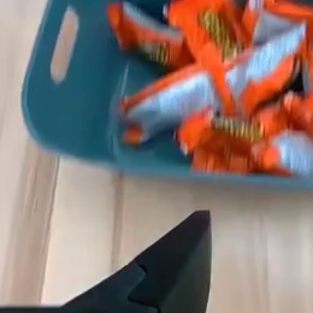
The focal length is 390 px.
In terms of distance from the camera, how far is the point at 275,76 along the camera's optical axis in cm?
23.5

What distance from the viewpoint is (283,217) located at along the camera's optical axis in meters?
0.237

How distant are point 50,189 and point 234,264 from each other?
13.5 centimetres

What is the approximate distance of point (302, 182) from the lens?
0.631ft

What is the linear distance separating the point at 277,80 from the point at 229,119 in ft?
0.136

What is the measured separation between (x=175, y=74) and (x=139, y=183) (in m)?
0.076

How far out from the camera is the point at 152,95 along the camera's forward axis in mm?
251

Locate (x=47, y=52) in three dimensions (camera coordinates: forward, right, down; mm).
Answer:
(233, -59, -58)

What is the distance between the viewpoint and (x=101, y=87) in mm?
281

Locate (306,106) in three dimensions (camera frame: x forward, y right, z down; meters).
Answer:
(0.211, 0.086, -0.029)

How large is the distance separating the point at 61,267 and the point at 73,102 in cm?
10.5

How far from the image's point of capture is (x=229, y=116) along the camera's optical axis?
23.9 cm

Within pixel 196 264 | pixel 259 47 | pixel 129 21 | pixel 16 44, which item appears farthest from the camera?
pixel 16 44

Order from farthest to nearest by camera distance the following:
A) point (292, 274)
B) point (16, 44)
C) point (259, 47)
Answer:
point (16, 44), point (259, 47), point (292, 274)

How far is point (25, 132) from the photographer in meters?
0.305

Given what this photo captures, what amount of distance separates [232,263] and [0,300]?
0.485 ft

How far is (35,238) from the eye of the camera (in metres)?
0.275

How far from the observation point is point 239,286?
23.1 cm

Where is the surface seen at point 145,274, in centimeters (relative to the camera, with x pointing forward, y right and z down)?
(6.9, -0.2, 2.0)

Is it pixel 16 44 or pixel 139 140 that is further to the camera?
pixel 16 44

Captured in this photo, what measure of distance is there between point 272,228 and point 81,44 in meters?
0.169

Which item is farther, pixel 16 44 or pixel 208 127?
pixel 16 44

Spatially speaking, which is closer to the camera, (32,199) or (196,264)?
(196,264)
